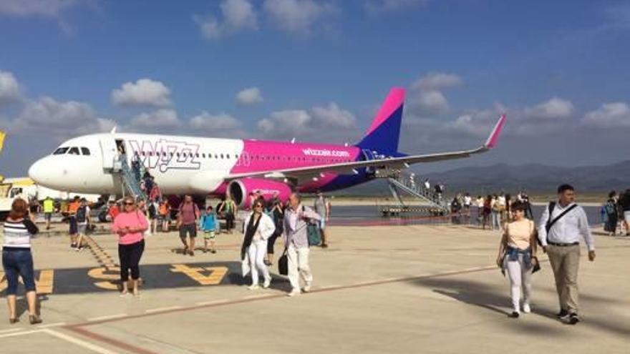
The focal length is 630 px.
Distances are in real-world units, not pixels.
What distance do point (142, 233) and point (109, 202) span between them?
20922mm

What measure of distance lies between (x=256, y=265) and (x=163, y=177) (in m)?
17.8

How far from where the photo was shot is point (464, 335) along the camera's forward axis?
24.5 ft

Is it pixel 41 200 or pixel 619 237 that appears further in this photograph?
pixel 41 200

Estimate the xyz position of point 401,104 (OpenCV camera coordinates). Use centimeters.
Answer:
(598, -502, 4325)

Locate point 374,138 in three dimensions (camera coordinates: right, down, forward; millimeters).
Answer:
(3913, -2562, 41656)

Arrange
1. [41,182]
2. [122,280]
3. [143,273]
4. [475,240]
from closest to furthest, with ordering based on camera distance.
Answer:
[122,280]
[143,273]
[475,240]
[41,182]

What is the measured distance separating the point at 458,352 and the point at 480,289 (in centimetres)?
440

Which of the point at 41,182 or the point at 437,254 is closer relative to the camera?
the point at 437,254

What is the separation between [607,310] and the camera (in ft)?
29.6

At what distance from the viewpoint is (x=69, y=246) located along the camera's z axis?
18.7 meters

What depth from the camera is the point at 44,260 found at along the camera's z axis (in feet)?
48.9

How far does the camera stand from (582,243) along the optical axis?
20516 millimetres

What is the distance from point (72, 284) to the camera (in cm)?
1129

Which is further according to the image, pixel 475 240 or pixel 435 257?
pixel 475 240

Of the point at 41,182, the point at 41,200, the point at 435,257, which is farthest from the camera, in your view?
the point at 41,200

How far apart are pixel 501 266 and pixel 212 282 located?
528 cm

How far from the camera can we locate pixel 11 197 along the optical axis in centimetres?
3694

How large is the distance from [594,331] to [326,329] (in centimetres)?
329

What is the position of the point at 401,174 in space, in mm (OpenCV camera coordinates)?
(5737, -190, 41812)

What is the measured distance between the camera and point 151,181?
25.5 m

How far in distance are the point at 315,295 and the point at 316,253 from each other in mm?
6438

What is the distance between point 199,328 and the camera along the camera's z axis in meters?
7.75
